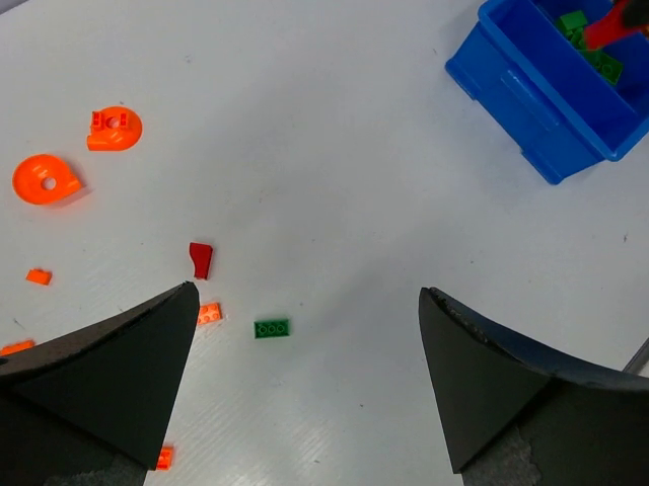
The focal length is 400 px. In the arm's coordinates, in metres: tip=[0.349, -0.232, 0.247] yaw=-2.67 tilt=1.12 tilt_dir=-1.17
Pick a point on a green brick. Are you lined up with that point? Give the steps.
Green brick: pixel (276, 328)
Going straight down, the gripper lands at: (284, 320)
Gap right in the image ≈ -0.007 m
Gap up in the image ≈ -0.007 m
Image right, in the arm's axes = (cos(yaw), sin(yaw)) = (cos(-2.67), sin(-2.67)) = (-0.891, -0.454)
Image up, in the arm's axes = (-sin(yaw), cos(yaw)) = (0.454, -0.891)
Move = gap right × image right + gap up × image up = -0.007 × (-0.891, -0.454) + (-0.007) × (0.454, -0.891) = (0.003, 0.009) m
Goal = tip + move = (0.349, -0.232) + (0.003, 0.009) = (0.352, -0.223) m
Length of the move = √(0.003² + 0.009²) = 0.009 m
Lined up (within 0.02 m)? 0.009 < 0.02, so yes
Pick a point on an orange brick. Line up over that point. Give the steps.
Orange brick: pixel (210, 311)
Going straight down, the gripper lands at: (284, 320)
Gap right in the image ≈ -0.068 m
Gap up in the image ≈ 0.008 m
Image right, in the arm's axes = (cos(yaw), sin(yaw)) = (cos(-2.67), sin(-2.67)) = (-0.891, -0.454)
Image up, in the arm's axes = (-sin(yaw), cos(yaw)) = (0.454, -0.891)
Move = gap right × image right + gap up × image up = -0.068 × (-0.891, -0.454) + 0.008 × (0.454, -0.891) = (0.064, 0.024) m
Goal = tip + move = (0.349, -0.232) + (0.064, 0.024) = (0.413, -0.208) m
Length of the move = √(0.064² + 0.024²) = 0.068 m
Already lined up (within 0.02 m)? 0.068 ≥ 0.02, so no
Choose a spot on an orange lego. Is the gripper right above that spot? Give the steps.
Orange lego: pixel (116, 126)
Going straight down, the gripper lands at: (284, 320)
Gap right in the image ≈ -0.171 m
Gap up in the image ≈ 0.185 m
Image right, in the arm's axes = (cos(yaw), sin(yaw)) = (cos(-2.67), sin(-2.67)) = (-0.891, -0.454)
Image up, in the arm's axes = (-sin(yaw), cos(yaw)) = (0.454, -0.891)
Move = gap right × image right + gap up × image up = -0.171 × (-0.891, -0.454) + 0.185 × (0.454, -0.891) = (0.236, -0.087) m
Goal = tip + move = (0.349, -0.232) + (0.236, -0.087) = (0.585, -0.319) m
Length of the move = √(0.236² + (-0.087)²) = 0.252 m
Lined up (within 0.02 m)? 0.252 ≥ 0.02, so no
